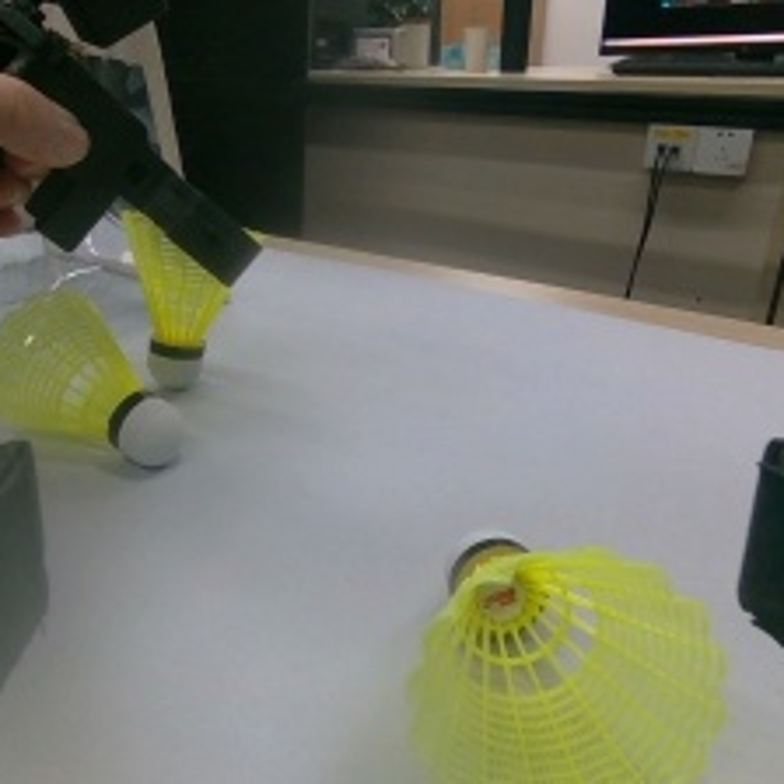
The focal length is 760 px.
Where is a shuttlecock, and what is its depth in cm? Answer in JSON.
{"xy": [61, 379], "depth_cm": 29.7}
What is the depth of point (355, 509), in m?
0.273
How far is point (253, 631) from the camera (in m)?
0.218
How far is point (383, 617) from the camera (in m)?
0.222
